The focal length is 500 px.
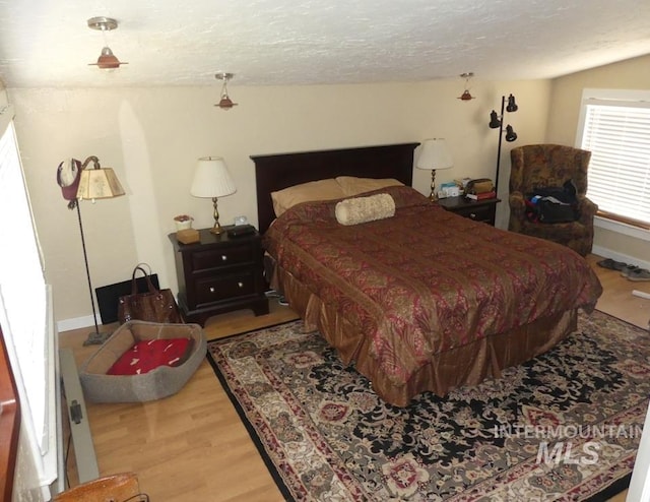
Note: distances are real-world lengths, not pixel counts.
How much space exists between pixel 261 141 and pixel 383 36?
1.69 metres

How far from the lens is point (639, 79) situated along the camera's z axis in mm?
4508

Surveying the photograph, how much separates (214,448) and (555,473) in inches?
66.2

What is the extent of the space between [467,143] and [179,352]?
3.54 metres

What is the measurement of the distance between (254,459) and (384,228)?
2.02m

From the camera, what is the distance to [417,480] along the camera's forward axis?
2344mm

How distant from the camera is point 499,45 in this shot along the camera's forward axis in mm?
3330

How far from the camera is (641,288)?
14.4 feet

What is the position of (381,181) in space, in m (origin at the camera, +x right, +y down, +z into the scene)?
(0.51, -0.63, 4.49)

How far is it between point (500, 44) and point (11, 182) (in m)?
3.09

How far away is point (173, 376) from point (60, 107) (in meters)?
2.02

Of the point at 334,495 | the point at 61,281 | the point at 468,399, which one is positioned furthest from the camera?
the point at 61,281

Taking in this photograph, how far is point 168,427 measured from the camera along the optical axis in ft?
8.96

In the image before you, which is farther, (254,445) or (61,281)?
(61,281)

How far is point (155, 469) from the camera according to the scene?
244cm

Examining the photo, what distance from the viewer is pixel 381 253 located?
3312 millimetres

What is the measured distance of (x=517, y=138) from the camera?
541 centimetres

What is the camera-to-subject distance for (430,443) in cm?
257

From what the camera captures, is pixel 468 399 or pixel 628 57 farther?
pixel 628 57

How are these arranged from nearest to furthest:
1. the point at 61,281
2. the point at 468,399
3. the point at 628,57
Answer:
the point at 468,399 → the point at 61,281 → the point at 628,57

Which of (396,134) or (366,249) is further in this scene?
(396,134)

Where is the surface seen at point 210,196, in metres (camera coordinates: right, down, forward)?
(-0.83, -0.40, 3.62)

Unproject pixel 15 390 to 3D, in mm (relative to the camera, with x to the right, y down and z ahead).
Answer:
(-881, 398, 1411)
